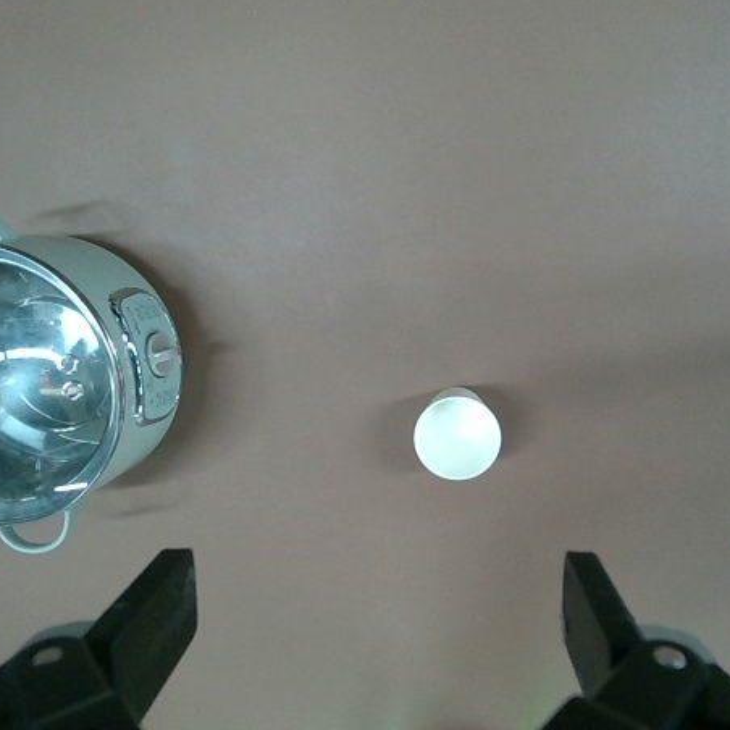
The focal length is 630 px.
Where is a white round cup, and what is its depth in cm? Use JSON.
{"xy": [457, 438], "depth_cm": 54.9}
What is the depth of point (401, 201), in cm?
60.6
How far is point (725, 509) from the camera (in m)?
0.641
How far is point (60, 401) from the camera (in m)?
0.554
